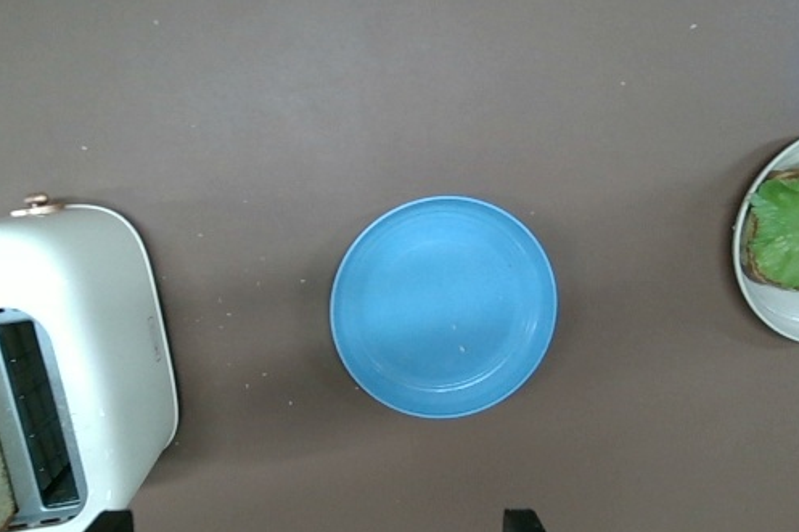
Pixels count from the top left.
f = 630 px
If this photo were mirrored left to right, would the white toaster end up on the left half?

no

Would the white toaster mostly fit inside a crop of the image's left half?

yes

